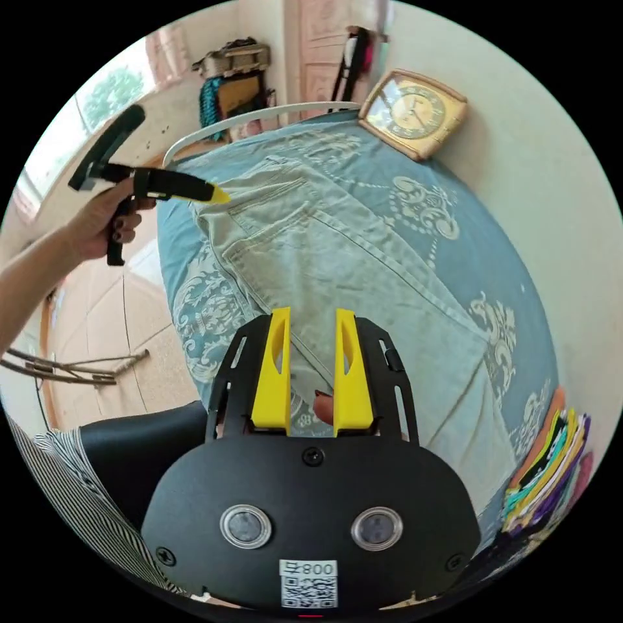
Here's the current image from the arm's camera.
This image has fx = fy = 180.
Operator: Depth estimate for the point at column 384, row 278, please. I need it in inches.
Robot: Around 11.4 inches.
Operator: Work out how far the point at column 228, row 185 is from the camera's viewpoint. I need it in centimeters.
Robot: Around 31.6 centimeters.
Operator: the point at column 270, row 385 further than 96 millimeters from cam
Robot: No.
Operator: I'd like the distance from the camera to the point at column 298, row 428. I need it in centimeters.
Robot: Around 21.5 centimeters.
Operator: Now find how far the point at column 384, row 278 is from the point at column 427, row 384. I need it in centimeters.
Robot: Around 19.0 centimeters.
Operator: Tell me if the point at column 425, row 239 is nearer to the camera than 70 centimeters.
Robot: Yes.
